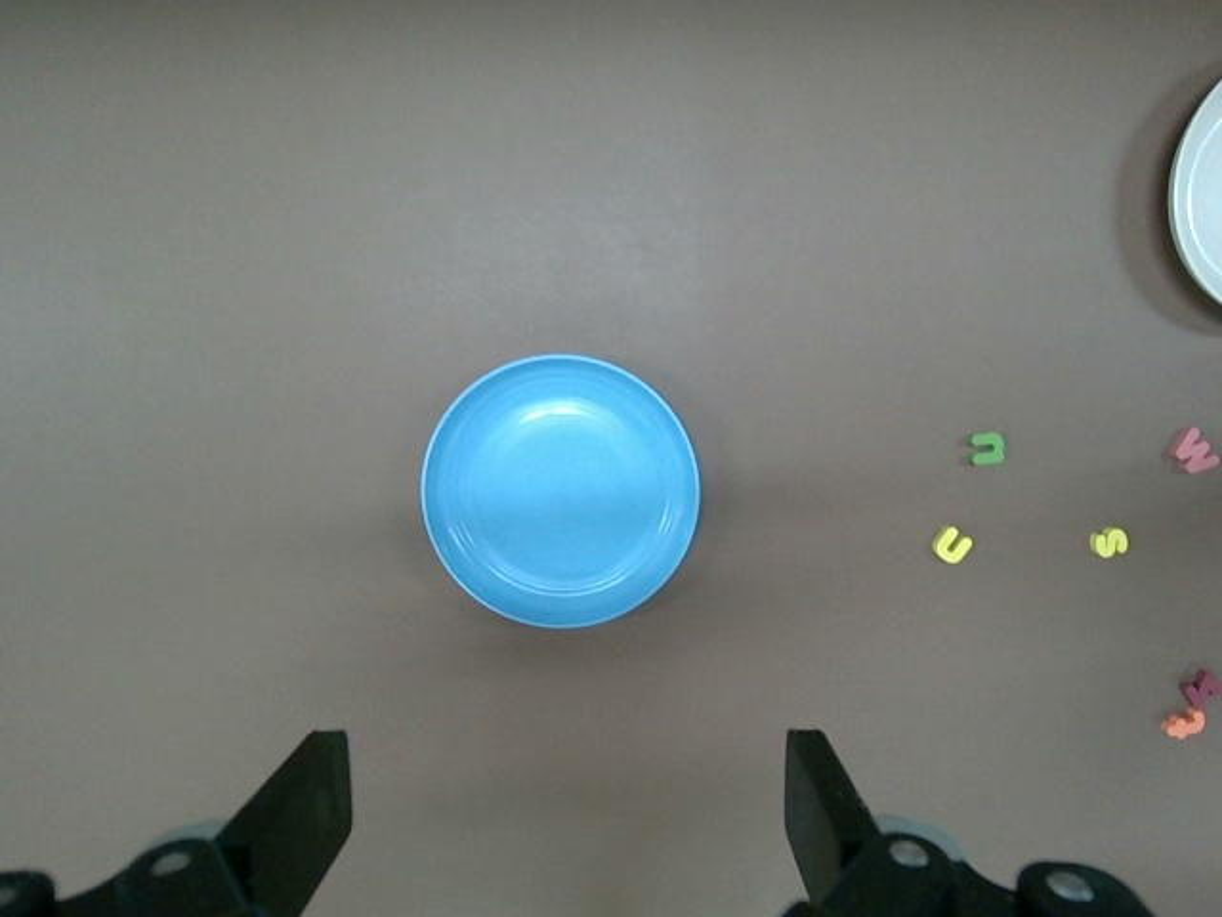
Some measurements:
Query: What's the actual width across the blue plate (mm)?
Result: approx. 197 millimetres
Query: How far off is the blue plate from whoever took this picture (mm)?
Result: approx. 545 millimetres
